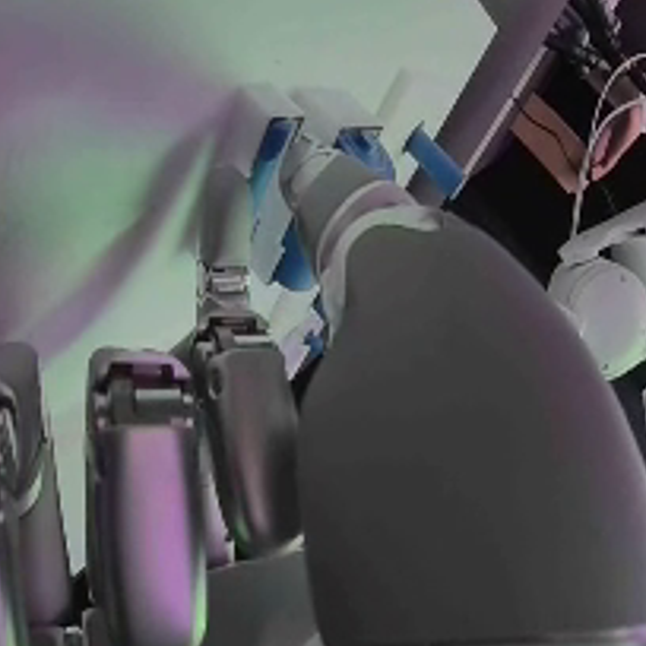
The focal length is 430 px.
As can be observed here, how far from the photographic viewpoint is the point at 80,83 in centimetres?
7.4

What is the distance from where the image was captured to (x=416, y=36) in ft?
0.625

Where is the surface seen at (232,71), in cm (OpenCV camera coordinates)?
(-2.5, -5.7, 11.0)

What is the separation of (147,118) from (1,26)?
0.044m

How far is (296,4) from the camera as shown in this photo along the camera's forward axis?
4.42 inches

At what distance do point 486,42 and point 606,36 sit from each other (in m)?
0.537

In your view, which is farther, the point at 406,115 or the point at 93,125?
the point at 406,115

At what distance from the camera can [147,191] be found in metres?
0.112

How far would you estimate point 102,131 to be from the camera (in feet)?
0.283

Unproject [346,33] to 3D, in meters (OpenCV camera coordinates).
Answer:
(0.009, -0.085, 0.142)

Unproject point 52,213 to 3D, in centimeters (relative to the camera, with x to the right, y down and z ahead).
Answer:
(-6.4, -2.1, 8.7)

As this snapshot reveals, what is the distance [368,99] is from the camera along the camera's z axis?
19.1cm

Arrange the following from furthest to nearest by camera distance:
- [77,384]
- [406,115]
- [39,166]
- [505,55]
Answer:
1. [505,55]
2. [406,115]
3. [77,384]
4. [39,166]

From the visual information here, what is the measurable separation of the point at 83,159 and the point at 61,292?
0.116 feet

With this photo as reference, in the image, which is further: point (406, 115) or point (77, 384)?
point (406, 115)

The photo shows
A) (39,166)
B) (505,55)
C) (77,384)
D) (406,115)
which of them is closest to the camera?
(39,166)

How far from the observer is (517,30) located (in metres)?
0.372

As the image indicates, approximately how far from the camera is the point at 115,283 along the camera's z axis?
0.409 ft

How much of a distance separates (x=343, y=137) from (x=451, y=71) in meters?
0.171

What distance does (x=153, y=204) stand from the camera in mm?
118

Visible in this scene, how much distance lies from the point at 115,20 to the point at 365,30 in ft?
0.354

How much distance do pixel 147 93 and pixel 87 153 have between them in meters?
0.018
